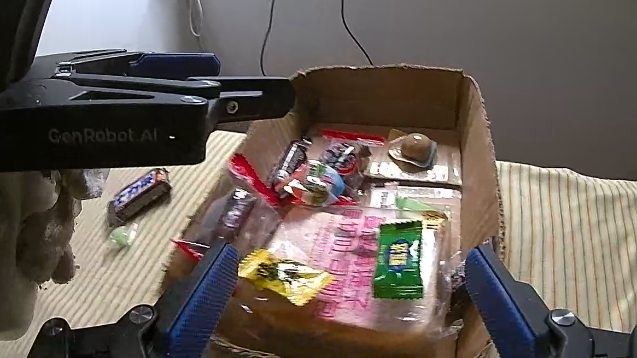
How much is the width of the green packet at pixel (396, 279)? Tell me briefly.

It's about 22 millimetres across.

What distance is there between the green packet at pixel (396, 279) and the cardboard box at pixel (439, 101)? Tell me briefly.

approx 204 millimetres

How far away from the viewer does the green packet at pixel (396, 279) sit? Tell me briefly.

Somewhere near 152 millimetres.

